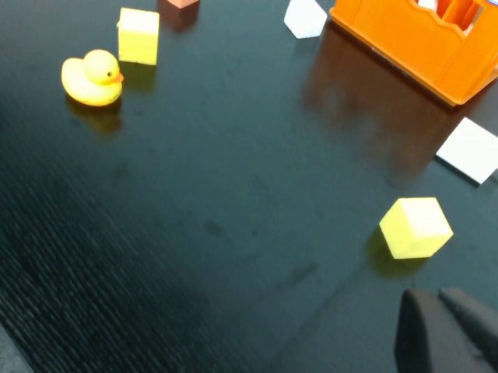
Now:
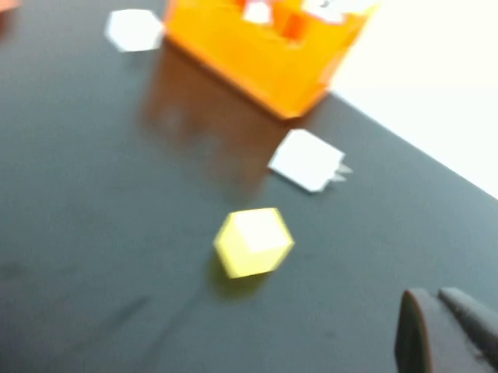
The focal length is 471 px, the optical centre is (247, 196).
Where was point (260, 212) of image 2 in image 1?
[425, 201]
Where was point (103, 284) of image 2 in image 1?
[282, 249]
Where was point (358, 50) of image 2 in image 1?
out of view
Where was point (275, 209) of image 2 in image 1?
[436, 198]
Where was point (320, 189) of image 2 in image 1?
[487, 181]
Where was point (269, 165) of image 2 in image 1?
[435, 153]
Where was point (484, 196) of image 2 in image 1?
out of view
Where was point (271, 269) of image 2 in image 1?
[430, 255]
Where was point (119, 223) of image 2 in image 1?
[294, 198]
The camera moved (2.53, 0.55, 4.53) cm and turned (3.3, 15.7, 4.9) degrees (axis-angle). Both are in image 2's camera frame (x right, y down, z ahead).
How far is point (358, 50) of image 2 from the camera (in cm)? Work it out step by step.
Match in image 1: out of view, so can't triangulate
Depth by eye ≈ 59.7 cm
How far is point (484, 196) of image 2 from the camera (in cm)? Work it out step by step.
Match in image 1: out of view, so can't triangulate
Depth by eye ≈ 58.7 cm
